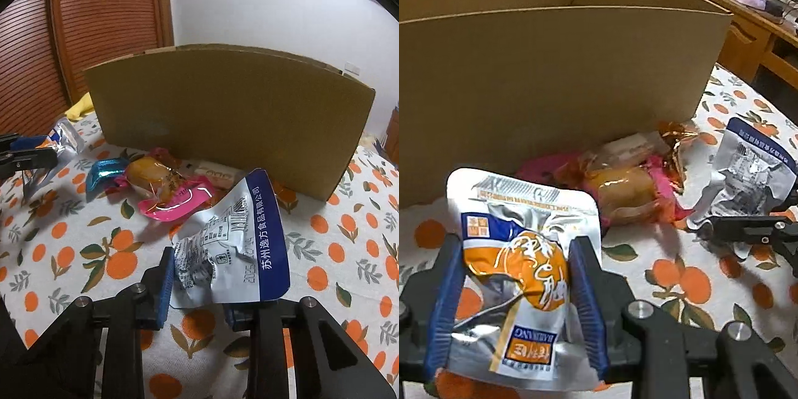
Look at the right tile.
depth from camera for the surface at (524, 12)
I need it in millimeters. Approx. 141 mm
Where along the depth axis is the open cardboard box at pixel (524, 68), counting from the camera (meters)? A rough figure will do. Approx. 0.17 m
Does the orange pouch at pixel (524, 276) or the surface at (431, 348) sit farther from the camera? The orange pouch at pixel (524, 276)
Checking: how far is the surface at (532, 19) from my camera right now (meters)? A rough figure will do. Approx. 0.15 m
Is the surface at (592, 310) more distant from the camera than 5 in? No
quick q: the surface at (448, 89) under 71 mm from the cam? No
